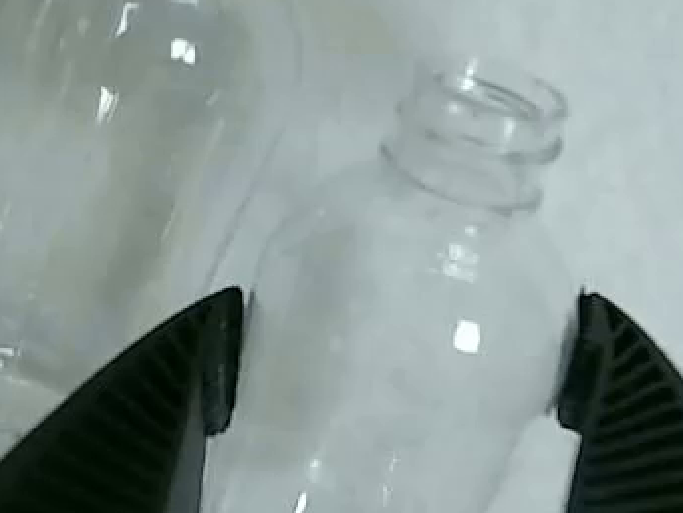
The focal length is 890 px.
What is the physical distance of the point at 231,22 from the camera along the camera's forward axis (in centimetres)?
15.5

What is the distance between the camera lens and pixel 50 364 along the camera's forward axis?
18.1 centimetres

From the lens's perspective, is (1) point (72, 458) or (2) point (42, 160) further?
(2) point (42, 160)

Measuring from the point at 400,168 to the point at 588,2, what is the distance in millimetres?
45

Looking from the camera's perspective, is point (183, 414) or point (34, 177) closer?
point (183, 414)

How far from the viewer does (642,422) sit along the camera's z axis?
0.110 meters

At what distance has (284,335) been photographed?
160 mm

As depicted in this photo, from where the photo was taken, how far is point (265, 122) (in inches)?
6.43

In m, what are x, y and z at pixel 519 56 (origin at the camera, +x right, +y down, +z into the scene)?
(0.032, -0.036, 0.162)

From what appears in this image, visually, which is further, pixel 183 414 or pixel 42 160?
pixel 42 160

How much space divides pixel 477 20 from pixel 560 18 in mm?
15

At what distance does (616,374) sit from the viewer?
12.1 centimetres

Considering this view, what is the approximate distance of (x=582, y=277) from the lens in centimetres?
18.2

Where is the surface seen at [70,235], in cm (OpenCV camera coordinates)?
(-5.1, -0.4, 17.0)

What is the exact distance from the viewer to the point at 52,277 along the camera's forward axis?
173mm

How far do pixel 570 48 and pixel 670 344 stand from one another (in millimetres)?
70

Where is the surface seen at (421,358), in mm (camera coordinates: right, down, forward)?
(14, 18, 160)

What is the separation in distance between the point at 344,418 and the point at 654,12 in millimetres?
92

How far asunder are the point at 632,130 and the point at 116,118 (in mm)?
96

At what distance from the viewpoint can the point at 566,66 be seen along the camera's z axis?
0.536 ft

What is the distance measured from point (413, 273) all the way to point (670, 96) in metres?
0.060
